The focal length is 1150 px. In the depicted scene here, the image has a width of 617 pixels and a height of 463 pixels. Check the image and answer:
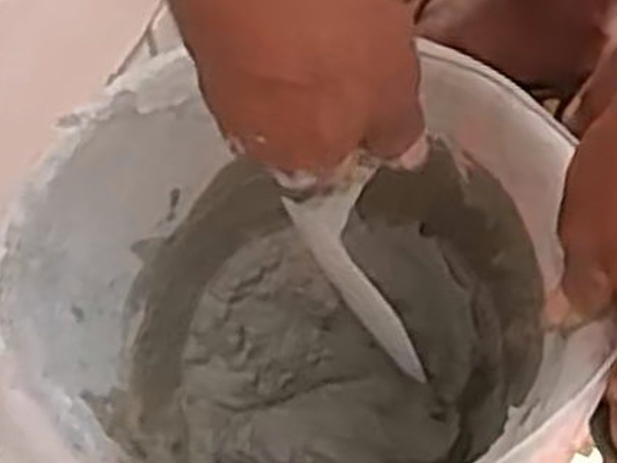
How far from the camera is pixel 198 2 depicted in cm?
34.9

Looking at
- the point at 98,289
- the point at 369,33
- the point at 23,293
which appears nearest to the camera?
the point at 369,33

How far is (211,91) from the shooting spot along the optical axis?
392mm

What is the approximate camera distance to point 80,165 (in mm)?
513

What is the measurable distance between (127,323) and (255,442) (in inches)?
3.44

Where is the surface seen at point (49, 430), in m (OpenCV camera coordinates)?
(-0.099, 0.076, 0.433)

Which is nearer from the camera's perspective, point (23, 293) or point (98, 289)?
point (23, 293)

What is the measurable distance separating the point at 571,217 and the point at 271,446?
240mm

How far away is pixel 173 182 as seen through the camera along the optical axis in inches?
22.01

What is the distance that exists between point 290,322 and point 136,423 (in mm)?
104

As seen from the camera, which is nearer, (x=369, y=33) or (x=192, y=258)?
(x=369, y=33)

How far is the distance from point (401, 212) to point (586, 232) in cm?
20.0

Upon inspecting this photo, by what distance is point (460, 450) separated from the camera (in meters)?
0.53

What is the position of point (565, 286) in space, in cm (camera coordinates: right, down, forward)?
(9.4, 2.0, 42.1)

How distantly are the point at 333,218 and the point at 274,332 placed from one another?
16.6 cm

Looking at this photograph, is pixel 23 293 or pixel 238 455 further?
pixel 238 455

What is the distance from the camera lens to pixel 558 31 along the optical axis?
0.65 metres

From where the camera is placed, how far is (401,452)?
538 mm

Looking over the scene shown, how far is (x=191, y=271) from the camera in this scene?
588 millimetres

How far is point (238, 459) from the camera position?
57.0 centimetres

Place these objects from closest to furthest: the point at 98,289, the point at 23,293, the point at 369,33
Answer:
the point at 369,33 → the point at 23,293 → the point at 98,289

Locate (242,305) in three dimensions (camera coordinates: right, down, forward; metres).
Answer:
(-0.035, 0.039, 0.603)

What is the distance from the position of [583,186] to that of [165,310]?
265 millimetres
